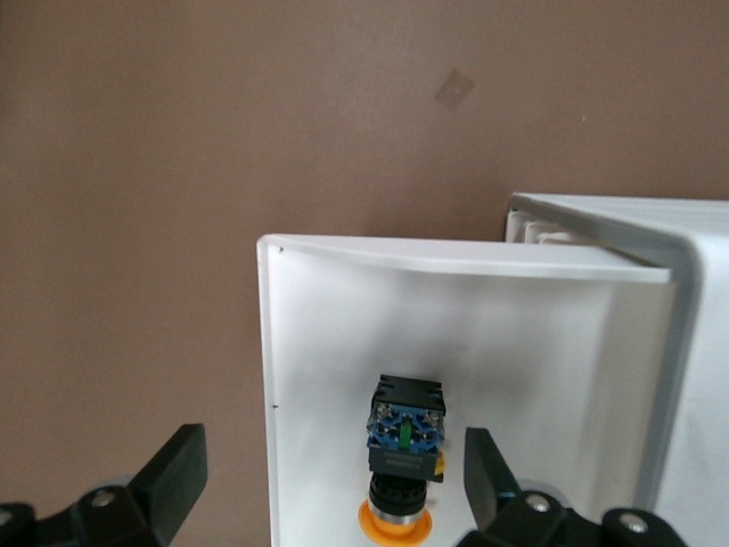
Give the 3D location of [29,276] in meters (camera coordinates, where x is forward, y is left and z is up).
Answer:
(0.473, 0.367, -0.001)

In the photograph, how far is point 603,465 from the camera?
8.94 inches

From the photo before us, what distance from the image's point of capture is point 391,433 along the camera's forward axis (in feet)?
0.69

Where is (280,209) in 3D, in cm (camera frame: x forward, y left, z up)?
(43.0, 8.4, 6.5)

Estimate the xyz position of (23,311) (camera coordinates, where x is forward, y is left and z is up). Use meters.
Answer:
(0.484, 0.382, -0.040)

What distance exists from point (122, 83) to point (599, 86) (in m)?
0.44

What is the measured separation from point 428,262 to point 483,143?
0.28 meters

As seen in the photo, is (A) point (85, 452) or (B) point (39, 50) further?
(A) point (85, 452)

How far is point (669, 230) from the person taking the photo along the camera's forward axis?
0.16m

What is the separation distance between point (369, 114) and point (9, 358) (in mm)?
488

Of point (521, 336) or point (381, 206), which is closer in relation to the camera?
point (521, 336)

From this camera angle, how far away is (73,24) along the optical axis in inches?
15.96

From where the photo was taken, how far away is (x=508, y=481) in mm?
116

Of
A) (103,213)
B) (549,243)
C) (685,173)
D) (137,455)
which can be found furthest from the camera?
(137,455)

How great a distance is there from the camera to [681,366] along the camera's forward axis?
0.515 feet

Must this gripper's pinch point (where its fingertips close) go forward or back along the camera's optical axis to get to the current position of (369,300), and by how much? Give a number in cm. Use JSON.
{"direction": "forward", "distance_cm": 6.0}

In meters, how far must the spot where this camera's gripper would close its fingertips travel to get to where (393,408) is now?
0.06

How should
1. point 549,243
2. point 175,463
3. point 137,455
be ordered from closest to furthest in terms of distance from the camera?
point 175,463
point 549,243
point 137,455

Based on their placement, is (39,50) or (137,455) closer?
(39,50)

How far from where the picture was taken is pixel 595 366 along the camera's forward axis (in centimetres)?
21.3

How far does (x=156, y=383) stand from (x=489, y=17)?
496 mm

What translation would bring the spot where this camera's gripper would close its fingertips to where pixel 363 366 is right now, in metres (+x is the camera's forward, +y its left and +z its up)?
(0.074, -0.009, 0.011)

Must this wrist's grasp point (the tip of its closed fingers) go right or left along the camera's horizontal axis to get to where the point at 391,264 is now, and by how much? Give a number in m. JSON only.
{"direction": "right", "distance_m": 0.020}

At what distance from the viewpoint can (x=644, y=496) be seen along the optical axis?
0.591 feet

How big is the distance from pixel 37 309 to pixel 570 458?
53.8 cm

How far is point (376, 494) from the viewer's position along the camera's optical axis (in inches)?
8.63

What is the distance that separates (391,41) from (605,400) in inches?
13.02
